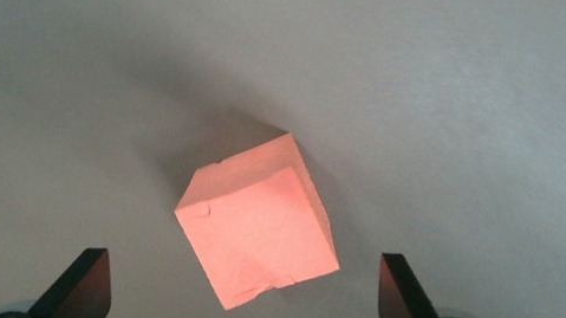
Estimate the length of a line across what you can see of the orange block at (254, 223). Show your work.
Actual span ≈ 7.4 cm
Edges: (228, 158), (281, 287)
Apparent span = √((281 − 228)² + (287 − 158)²) = 139 px
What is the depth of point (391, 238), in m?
0.28
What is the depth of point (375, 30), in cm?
25.3
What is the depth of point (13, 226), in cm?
28.5
